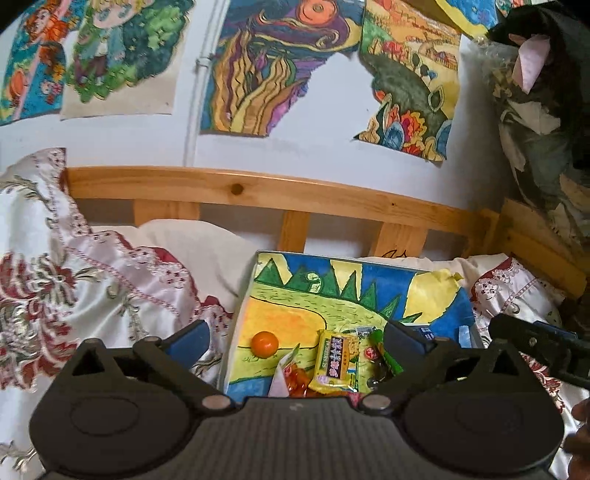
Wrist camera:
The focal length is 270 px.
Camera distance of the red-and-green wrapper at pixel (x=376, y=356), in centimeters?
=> 33.7 cm
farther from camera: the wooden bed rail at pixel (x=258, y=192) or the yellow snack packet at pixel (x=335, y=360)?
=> the wooden bed rail
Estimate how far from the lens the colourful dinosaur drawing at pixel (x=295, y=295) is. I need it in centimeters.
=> 41.8 cm
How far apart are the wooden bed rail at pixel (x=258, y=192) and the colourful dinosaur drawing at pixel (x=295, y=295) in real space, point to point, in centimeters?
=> 17.8 cm
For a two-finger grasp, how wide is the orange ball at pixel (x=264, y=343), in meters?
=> 0.037 m
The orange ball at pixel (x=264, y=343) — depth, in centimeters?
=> 32.1 cm
